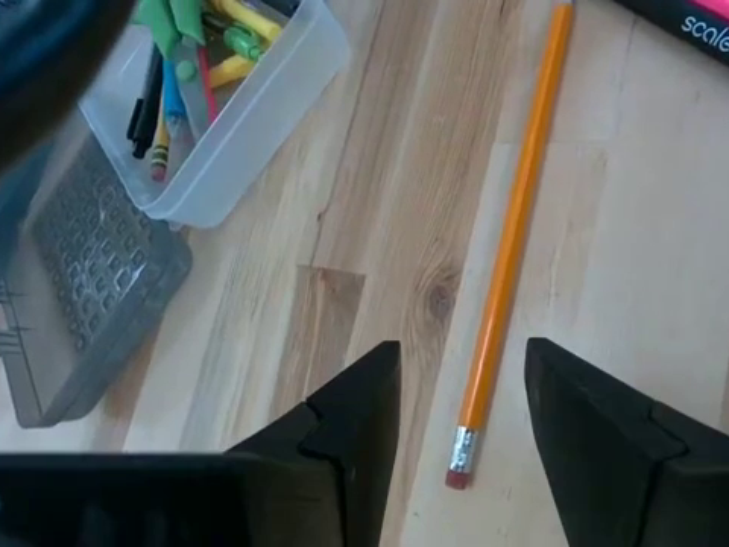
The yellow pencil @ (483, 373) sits 61 mm from the gripper's fingertips.
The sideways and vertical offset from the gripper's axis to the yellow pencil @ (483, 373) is 11 mm right and 32 mm down.
